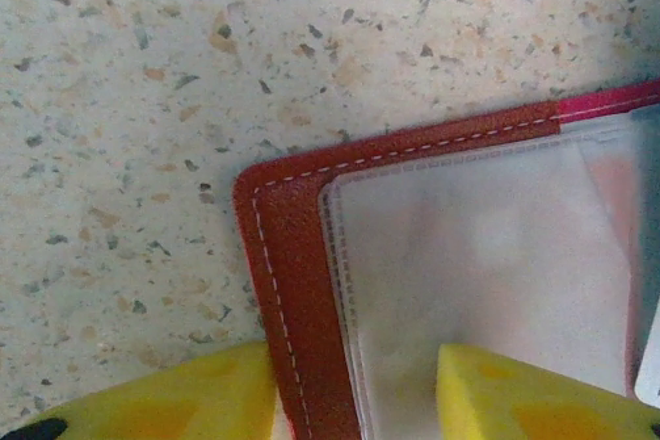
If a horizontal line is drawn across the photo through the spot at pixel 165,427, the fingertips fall above it.
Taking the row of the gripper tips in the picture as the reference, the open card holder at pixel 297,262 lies above it.
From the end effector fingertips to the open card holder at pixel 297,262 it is 0.9 in.
